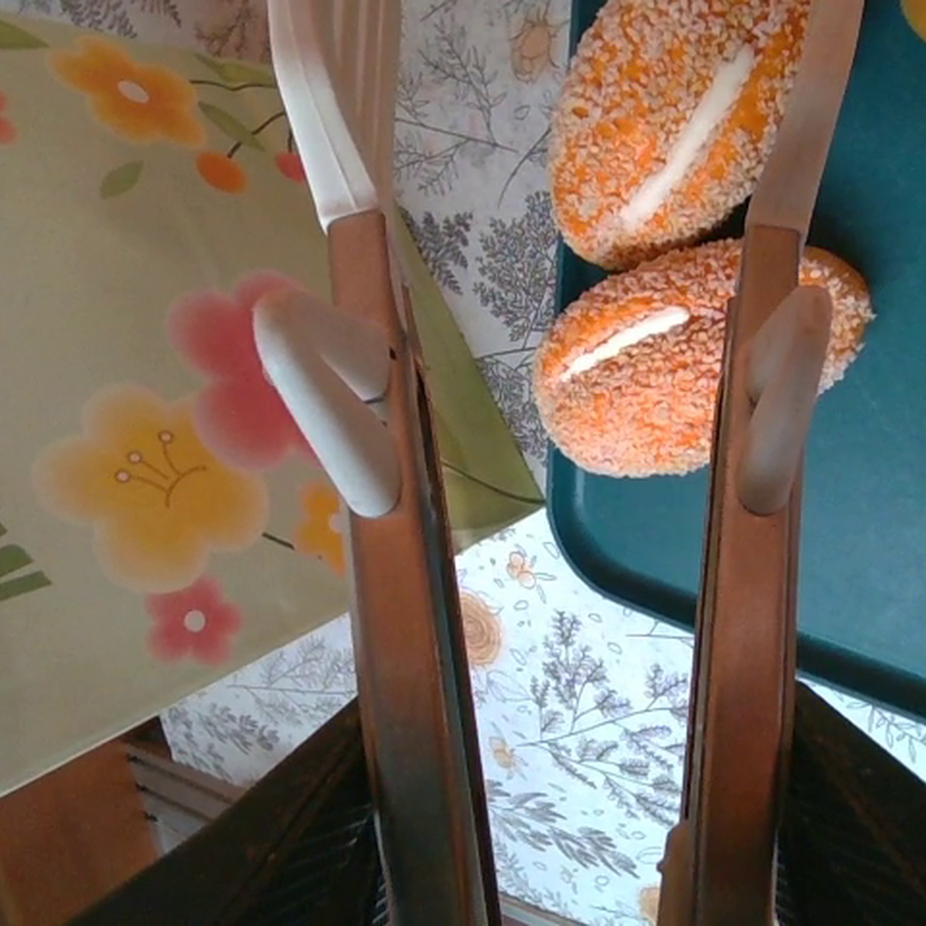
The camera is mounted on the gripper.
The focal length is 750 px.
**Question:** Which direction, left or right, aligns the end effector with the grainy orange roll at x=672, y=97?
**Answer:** right

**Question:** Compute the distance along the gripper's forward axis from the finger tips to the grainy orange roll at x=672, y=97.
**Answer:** approx. 5.3in

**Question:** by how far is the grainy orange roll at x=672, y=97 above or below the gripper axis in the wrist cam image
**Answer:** up by 2.8in

